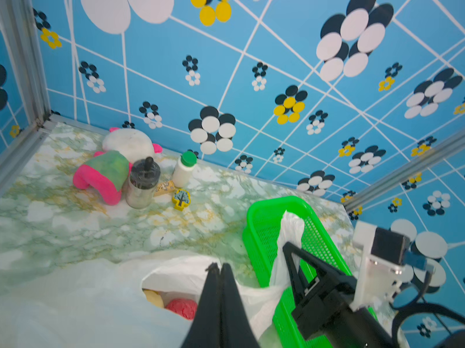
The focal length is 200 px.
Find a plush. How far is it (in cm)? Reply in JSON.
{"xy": [103, 173], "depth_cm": 41.9}
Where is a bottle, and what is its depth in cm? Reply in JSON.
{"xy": [186, 163], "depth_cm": 49.9}
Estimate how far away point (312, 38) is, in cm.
44.5
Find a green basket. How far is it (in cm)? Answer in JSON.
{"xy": [265, 212], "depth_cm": 57.4}
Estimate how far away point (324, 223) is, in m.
0.763
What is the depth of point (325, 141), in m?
0.665
